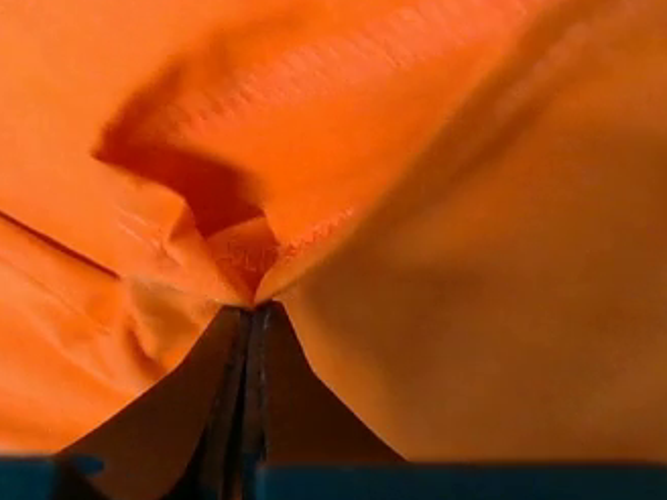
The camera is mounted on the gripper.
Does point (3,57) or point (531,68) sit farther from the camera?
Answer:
point (3,57)
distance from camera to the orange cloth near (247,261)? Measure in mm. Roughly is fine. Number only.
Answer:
176
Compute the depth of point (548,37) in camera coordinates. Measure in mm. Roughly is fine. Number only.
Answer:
126
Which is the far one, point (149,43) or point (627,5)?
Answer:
point (149,43)
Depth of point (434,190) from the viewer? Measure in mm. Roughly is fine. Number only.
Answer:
149
